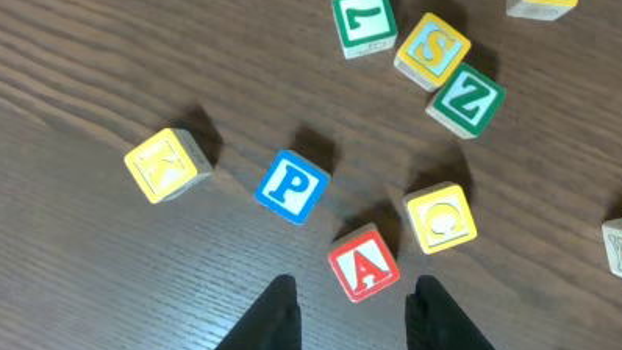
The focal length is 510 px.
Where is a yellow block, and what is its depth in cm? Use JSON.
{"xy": [436, 208], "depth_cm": 26.7}
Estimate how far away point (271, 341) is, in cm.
6.9
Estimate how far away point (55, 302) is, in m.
0.296
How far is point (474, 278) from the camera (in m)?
0.294
